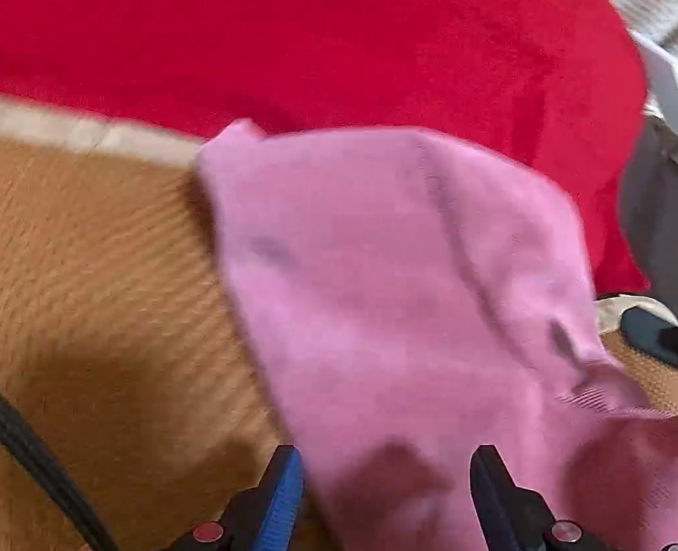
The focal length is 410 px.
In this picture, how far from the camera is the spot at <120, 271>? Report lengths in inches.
The depth is 7.5 in.
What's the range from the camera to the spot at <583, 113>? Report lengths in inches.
Roughly 19.5 in.
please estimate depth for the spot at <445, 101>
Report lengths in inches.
It's about 16.3 in away.
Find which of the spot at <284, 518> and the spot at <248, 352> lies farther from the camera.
The spot at <248, 352>, by depth.
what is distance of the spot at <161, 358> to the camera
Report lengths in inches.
I'd estimate 6.8 in.
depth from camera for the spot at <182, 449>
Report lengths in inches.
It's 5.8 in away.
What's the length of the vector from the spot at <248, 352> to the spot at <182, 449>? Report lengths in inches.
It comes to 2.4 in.
